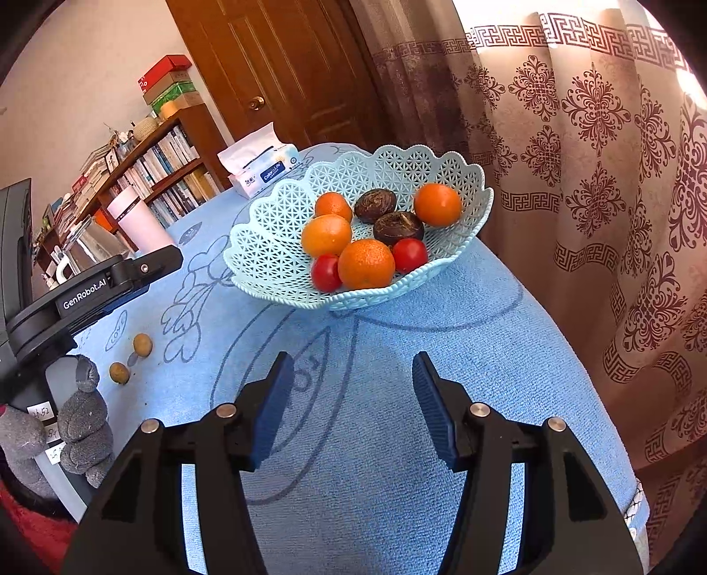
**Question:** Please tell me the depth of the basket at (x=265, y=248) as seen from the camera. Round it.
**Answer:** about 24 centimetres

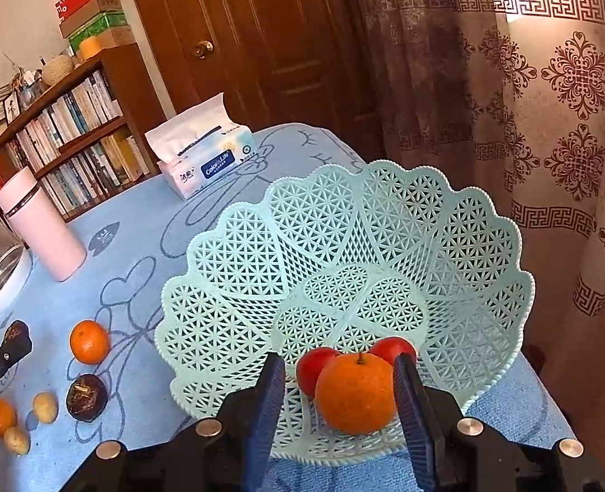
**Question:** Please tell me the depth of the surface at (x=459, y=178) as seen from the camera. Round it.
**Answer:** about 90 centimetres

